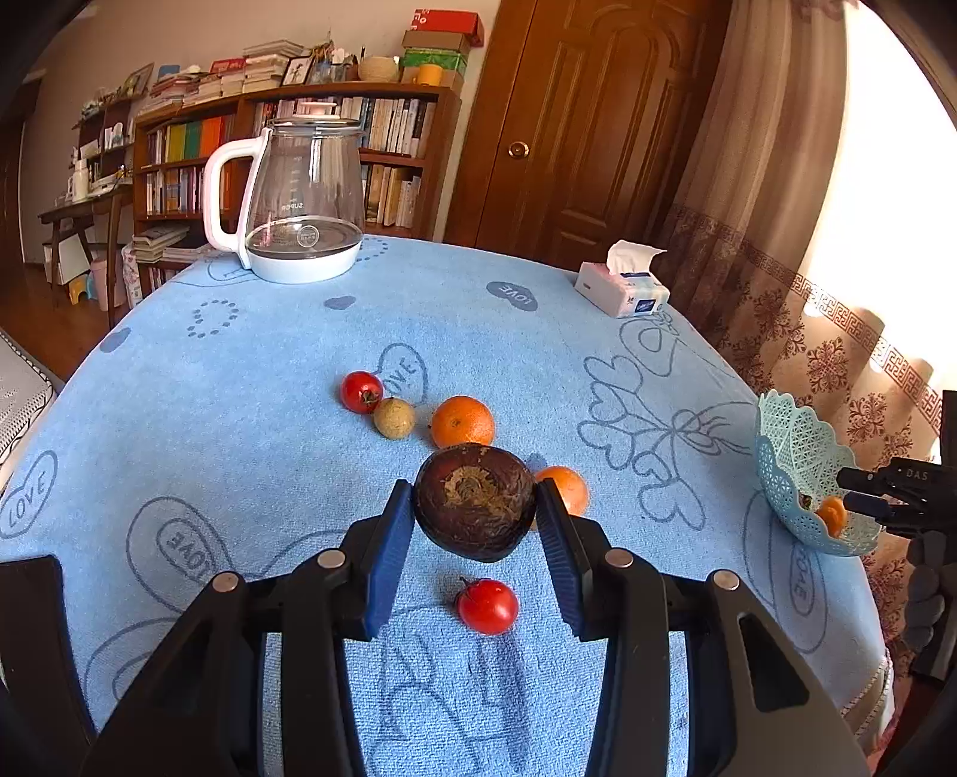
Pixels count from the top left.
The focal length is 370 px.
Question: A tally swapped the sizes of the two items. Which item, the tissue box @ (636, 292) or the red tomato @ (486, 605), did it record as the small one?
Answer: the tissue box

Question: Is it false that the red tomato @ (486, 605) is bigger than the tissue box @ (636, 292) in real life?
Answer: yes

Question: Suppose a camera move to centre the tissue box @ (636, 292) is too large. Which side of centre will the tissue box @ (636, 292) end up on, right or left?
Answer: left

